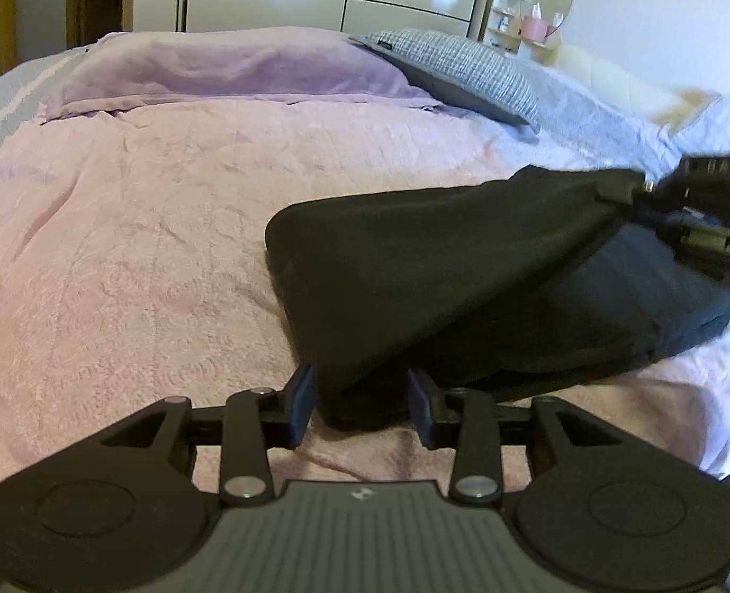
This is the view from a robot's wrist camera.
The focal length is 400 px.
(1) Tell me how far into the scene the pink bedspread at 131,258 sits, measured from the camera. A rough figure will do.
Solution: That's 25 centimeters.
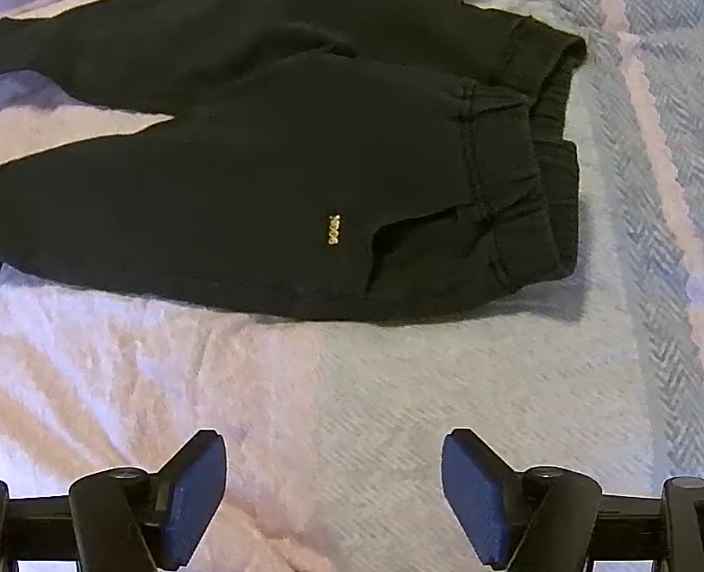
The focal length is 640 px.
(2) Tell me how far into the scene the black sweatpants at 260,157 sits, measured from the camera. A rough figure will do.
Solution: That's 49 centimeters.
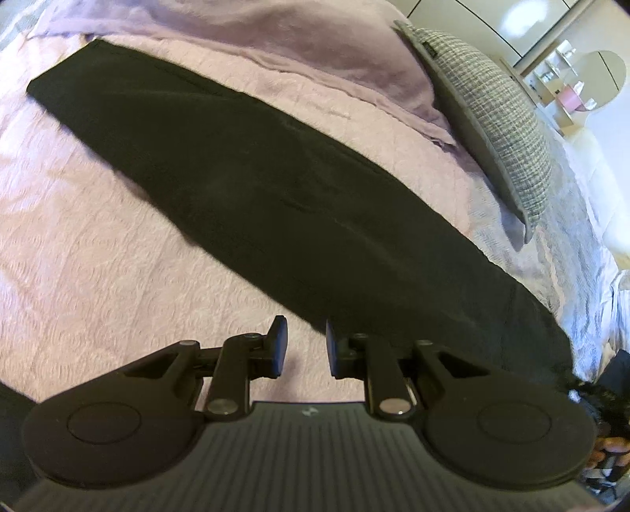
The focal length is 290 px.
(3) Tell me how far into the scene the point at 343,226 sits, measured from the camera. A rough figure will do.
Solution: That's 28 centimeters.
